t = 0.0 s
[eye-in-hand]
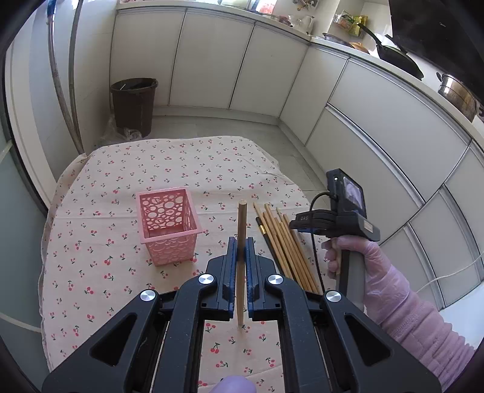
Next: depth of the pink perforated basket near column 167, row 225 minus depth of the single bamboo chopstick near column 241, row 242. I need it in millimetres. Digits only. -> 186
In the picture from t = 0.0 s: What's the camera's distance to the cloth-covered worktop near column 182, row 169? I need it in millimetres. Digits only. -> 414
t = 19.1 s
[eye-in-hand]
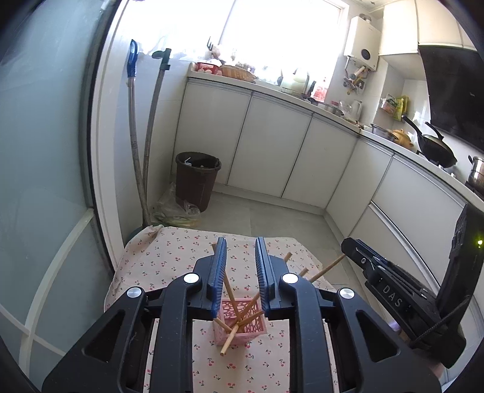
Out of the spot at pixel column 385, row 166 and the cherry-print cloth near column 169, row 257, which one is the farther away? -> spot at pixel column 385, row 166
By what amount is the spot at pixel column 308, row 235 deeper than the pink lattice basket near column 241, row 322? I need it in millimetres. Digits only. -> 901
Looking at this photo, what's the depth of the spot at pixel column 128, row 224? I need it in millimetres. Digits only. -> 665
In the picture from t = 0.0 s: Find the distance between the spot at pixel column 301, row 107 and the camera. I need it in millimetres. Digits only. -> 1079
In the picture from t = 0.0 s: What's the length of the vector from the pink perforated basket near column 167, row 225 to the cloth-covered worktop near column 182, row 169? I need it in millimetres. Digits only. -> 158
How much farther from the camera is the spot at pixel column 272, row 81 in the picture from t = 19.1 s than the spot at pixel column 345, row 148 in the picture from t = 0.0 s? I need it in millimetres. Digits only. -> 621
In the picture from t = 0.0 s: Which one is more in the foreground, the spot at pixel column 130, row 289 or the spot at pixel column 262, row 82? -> spot at pixel column 130, row 289
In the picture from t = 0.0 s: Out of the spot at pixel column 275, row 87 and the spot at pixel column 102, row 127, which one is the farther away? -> spot at pixel column 275, row 87
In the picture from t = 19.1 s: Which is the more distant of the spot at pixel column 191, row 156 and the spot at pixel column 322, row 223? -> spot at pixel column 322, row 223
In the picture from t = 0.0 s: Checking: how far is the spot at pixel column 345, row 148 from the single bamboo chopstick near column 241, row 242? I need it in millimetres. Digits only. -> 903
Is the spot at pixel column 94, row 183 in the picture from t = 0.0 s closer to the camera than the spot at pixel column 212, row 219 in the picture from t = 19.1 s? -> yes
